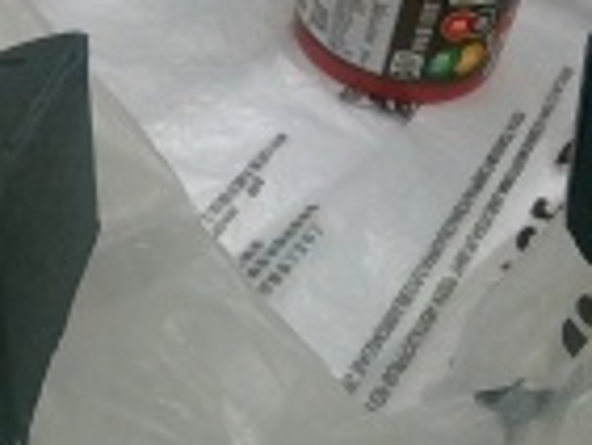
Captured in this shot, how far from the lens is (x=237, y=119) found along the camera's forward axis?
0.816ft

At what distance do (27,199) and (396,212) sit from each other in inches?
6.24

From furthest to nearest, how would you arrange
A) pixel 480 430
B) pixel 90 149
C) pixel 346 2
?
1. pixel 346 2
2. pixel 480 430
3. pixel 90 149

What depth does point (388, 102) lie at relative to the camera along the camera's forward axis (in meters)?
0.26

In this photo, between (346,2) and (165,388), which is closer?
(165,388)

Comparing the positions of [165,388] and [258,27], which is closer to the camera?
[165,388]

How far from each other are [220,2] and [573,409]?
186mm

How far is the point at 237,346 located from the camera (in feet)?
0.48

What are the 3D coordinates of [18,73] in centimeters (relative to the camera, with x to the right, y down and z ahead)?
(-3.0, -1.6, 9.6)

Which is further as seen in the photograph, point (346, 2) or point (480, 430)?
point (346, 2)

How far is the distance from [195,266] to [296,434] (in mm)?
30

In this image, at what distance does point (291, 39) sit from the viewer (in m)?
0.28

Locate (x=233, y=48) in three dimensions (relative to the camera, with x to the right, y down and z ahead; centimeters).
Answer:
(-1.9, -5.2, 26.8)

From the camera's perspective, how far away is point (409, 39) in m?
0.24

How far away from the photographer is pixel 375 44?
0.813ft

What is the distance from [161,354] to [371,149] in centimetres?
12.1

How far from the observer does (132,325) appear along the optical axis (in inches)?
5.62

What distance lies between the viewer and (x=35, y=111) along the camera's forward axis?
8.8 centimetres

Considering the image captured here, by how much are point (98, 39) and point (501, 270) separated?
0.13m

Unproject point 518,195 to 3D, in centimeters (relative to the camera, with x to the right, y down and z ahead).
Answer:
(5.9, -0.8, 24.6)

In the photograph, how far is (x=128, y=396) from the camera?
143mm

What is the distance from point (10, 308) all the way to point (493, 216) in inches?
6.98

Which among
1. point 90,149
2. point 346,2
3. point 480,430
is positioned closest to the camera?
point 90,149
